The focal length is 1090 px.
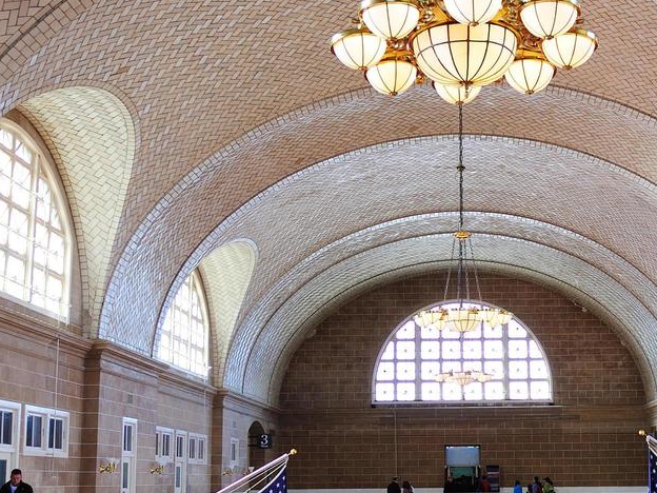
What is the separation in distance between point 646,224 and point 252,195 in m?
9.95

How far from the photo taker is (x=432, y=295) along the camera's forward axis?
38209mm

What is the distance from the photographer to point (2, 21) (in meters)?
13.9

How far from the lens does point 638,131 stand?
2070 cm

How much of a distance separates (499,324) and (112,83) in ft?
37.7

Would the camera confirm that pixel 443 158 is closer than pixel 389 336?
Yes

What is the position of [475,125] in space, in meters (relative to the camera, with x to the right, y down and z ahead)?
(3.15, -2.57, 23.18)

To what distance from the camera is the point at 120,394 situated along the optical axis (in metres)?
21.8

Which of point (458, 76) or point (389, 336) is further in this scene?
point (389, 336)

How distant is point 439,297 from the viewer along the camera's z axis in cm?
3808

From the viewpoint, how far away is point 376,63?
9.40m

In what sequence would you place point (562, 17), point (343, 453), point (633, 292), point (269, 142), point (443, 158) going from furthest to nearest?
point (343, 453) → point (633, 292) → point (443, 158) → point (269, 142) → point (562, 17)

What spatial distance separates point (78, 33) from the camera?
1543cm

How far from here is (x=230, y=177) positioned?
73.4 feet

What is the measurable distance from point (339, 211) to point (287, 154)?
18.8 feet

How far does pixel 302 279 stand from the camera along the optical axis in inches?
1282

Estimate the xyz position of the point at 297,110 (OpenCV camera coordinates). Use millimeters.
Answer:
(-541, -2518, 20624)

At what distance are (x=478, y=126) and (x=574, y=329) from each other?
16165 millimetres

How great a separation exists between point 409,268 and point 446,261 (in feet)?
4.37

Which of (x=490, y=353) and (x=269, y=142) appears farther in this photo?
(x=490, y=353)

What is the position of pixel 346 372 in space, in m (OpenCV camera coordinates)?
(0.66, 4.39, 37.80)

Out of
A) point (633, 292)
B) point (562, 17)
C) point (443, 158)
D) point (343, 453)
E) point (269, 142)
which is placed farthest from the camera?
point (343, 453)

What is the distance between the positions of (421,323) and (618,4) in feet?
34.3
